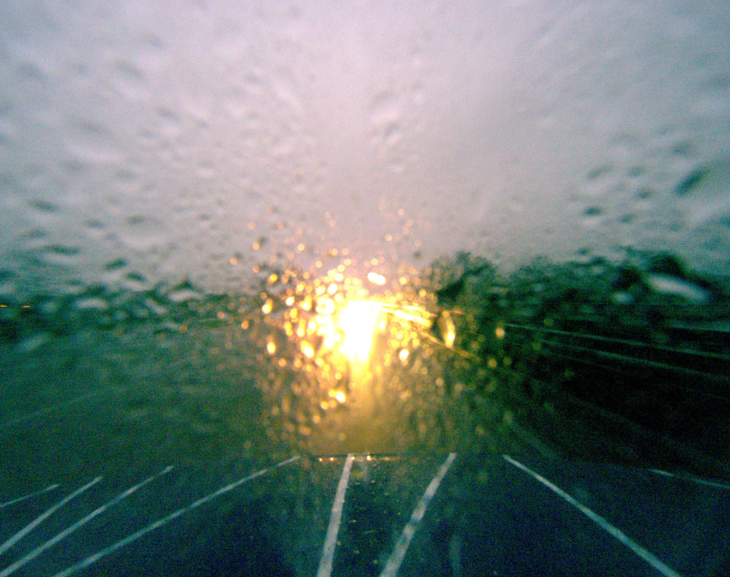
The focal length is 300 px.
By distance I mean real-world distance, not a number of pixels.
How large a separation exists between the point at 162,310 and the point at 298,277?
3290 centimetres

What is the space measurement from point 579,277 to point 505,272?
2623cm

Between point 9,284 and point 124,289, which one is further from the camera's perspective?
point 124,289

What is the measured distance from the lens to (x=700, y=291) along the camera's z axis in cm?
3620

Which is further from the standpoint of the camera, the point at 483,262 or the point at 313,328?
the point at 483,262

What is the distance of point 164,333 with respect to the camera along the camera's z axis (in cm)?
1716

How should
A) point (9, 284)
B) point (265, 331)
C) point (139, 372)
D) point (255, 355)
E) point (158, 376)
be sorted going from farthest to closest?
point (9, 284) → point (265, 331) → point (255, 355) → point (139, 372) → point (158, 376)

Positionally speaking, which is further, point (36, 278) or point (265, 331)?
point (36, 278)

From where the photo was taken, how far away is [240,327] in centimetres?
2062

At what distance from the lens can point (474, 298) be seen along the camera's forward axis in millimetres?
53186

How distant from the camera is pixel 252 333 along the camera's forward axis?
54.3 ft

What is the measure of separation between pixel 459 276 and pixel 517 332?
54.9m

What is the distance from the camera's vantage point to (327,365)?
773cm

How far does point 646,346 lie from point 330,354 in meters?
7.17

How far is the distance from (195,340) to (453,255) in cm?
5534

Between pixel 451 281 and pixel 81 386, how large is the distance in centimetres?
6894

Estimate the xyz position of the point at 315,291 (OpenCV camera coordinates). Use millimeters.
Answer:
(-12150, 959, 73366)

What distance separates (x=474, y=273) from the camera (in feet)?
169

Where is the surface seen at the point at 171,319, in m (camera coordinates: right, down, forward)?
(-23.60, 3.76, 35.63)

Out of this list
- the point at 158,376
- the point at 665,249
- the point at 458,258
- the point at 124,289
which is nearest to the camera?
the point at 158,376

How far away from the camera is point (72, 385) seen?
20.9 feet

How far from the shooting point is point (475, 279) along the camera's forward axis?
51.2 metres

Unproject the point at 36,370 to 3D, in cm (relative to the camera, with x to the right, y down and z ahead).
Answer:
(-925, 231, 799)
